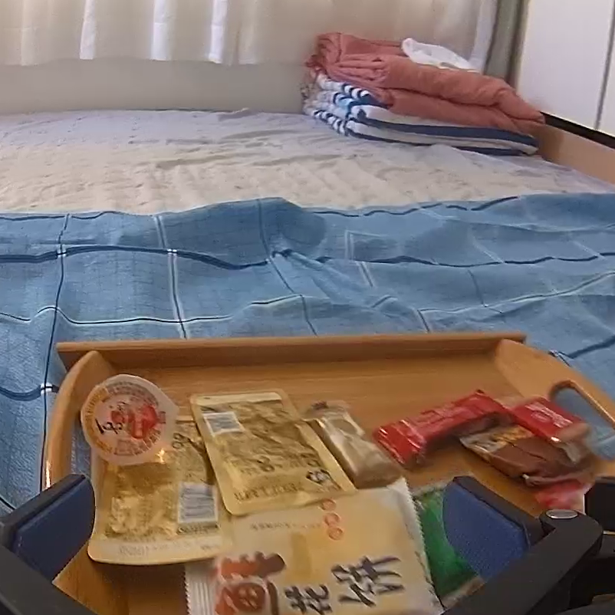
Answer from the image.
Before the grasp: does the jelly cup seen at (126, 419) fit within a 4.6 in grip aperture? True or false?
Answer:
True
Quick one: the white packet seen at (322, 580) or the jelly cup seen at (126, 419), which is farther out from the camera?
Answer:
The jelly cup lies farther out.
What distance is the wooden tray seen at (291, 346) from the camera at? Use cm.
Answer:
I'd estimate 40.7 cm.
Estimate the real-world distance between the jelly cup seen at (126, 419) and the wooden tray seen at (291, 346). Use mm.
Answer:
150 mm
